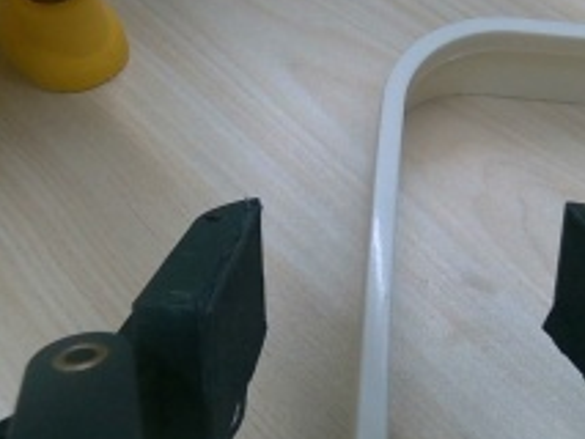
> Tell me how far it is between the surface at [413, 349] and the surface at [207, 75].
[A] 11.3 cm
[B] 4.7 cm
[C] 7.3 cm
A
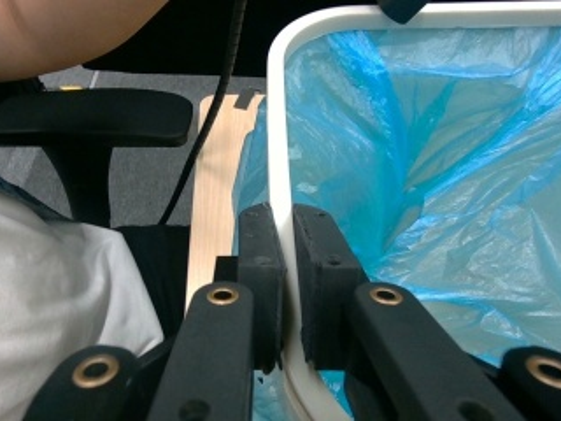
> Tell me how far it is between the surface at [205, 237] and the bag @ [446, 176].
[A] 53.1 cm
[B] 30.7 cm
B
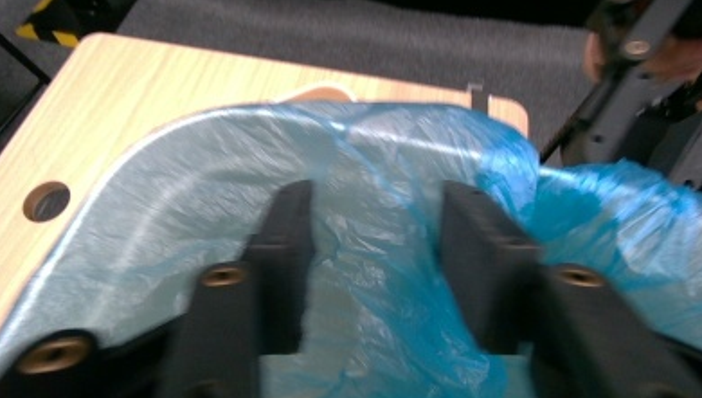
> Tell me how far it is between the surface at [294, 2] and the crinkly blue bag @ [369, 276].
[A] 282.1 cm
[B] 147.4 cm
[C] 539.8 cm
B
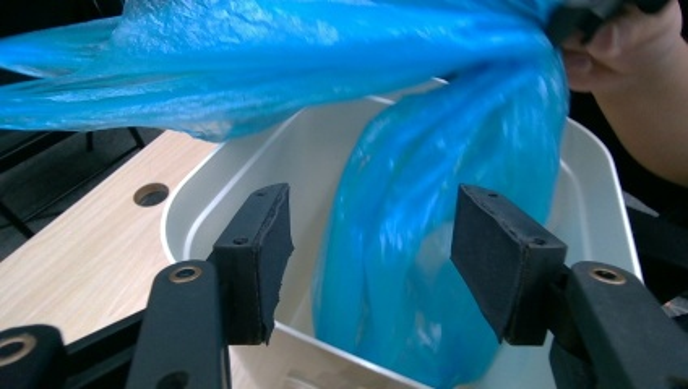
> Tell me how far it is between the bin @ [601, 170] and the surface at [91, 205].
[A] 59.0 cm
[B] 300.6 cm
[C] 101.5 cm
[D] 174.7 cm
A
